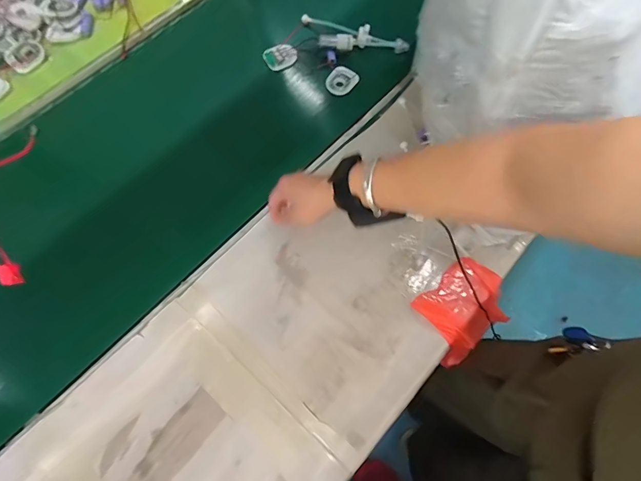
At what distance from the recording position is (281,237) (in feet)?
1.94

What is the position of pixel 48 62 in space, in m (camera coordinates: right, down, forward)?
(-0.462, -0.305, 0.719)

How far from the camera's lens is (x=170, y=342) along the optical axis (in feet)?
1.82

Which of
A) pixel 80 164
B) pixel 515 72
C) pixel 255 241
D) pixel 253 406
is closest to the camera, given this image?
pixel 515 72

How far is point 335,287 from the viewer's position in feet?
1.89

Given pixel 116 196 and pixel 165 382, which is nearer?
pixel 165 382

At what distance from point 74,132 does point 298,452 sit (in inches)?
24.34

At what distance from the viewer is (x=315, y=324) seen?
1.852 ft

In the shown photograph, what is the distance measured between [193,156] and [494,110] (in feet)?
1.88

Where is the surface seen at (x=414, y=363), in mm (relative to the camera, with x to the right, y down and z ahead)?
(133, 172, 530)

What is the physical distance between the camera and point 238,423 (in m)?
0.52

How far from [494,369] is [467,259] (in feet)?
0.69

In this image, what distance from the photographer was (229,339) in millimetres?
558

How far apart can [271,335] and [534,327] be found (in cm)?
101.8

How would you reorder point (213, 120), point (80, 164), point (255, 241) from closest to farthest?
point (255, 241), point (80, 164), point (213, 120)

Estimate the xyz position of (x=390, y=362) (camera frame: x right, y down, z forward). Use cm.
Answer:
(10.0, 17.1, 53.4)

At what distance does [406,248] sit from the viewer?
0.57 metres

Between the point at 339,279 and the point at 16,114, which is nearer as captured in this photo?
the point at 339,279

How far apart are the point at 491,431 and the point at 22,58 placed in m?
0.99

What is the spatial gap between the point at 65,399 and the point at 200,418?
17.4cm

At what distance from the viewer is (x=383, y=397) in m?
0.52

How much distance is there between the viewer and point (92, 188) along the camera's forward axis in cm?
69.0

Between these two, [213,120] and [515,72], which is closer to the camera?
[515,72]
